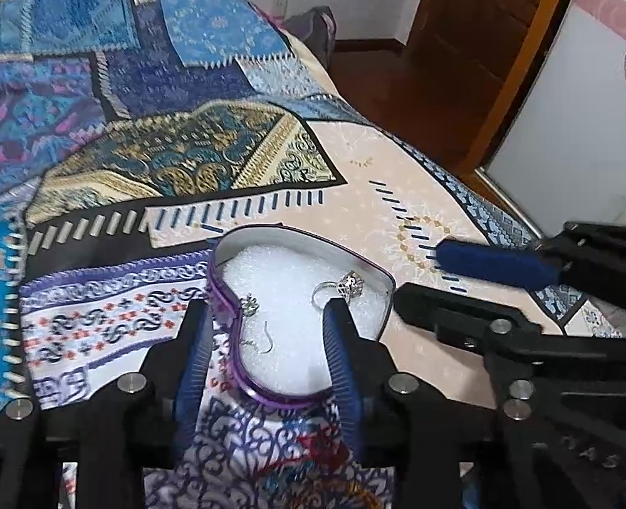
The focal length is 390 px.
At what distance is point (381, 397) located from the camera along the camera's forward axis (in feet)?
0.263

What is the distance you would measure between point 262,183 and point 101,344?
15.6 centimetres

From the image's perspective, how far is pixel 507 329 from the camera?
0.371 feet

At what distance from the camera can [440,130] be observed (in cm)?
160.9

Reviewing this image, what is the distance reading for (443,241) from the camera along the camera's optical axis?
0.169 m

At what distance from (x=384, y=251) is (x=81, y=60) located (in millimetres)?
476

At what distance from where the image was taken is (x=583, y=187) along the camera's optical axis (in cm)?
93.2

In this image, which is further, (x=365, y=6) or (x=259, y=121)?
(x=365, y=6)

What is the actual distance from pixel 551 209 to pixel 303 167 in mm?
1092

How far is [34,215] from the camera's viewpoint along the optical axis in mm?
191

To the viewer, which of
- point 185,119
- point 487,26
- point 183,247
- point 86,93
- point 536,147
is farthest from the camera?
point 487,26

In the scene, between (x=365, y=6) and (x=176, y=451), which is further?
(x=365, y=6)

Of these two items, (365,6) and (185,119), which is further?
(365,6)

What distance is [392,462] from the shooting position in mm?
70

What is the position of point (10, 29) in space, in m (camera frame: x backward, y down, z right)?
(-0.384, -0.343, -0.466)

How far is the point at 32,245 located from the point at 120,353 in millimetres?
85

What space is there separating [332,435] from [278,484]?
36mm

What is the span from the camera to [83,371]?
161 millimetres

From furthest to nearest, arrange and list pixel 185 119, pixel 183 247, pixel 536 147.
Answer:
pixel 536 147 → pixel 185 119 → pixel 183 247

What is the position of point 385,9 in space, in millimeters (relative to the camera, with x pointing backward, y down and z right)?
(-1772, -1310, 431)

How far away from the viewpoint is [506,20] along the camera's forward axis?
53.39 inches

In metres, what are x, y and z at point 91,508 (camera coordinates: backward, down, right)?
(-0.044, 0.042, -0.033)

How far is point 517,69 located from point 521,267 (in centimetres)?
109.5
